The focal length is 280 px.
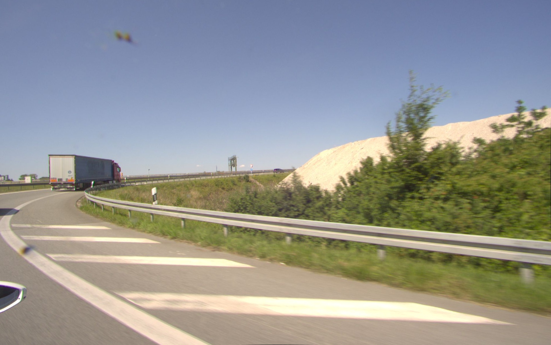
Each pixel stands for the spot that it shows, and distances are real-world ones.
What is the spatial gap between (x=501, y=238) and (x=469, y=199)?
69.7 inches

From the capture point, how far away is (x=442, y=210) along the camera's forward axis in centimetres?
748

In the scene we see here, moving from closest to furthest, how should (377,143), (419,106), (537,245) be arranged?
(537,245) < (419,106) < (377,143)

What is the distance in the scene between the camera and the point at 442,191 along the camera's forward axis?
753 cm

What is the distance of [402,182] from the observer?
824cm

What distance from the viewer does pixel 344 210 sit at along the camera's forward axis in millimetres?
8533

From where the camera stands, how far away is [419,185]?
7897mm

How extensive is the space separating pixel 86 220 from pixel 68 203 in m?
9.62

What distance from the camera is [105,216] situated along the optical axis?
12.0 m

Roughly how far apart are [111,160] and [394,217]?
157ft

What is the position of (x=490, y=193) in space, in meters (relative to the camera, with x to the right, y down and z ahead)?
(5.53, 0.39, 7.28)

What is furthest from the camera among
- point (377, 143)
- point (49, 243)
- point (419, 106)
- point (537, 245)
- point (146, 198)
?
point (377, 143)

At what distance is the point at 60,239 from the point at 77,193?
84.7ft

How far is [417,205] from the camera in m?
6.90

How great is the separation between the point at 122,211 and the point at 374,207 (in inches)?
484

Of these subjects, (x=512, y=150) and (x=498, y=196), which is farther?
(x=512, y=150)

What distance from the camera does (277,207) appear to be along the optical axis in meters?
9.19

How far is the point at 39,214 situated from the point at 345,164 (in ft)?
101

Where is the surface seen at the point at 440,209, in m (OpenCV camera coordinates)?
(4.20, 0.78, 7.21)

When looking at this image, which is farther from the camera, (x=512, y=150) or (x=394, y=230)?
(x=512, y=150)

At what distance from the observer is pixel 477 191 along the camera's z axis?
7.19 metres

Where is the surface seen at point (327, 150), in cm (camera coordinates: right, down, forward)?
(832, -414, 4527)

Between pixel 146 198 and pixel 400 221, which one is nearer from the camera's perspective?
pixel 400 221
